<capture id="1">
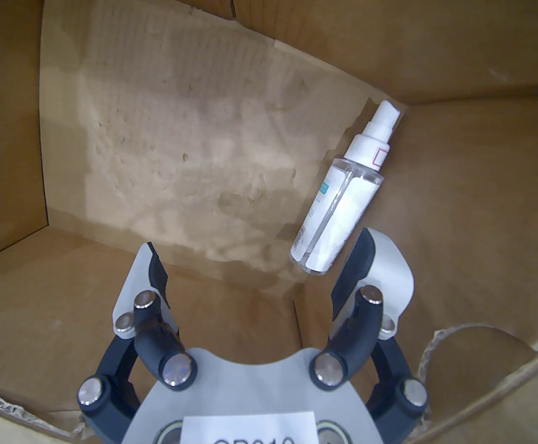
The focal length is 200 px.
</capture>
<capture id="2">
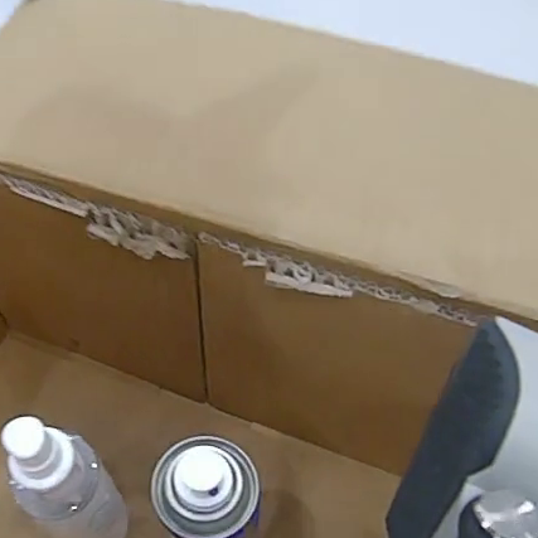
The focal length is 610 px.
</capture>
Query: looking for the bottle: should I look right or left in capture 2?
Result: Left.
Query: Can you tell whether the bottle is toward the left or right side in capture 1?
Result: Right.
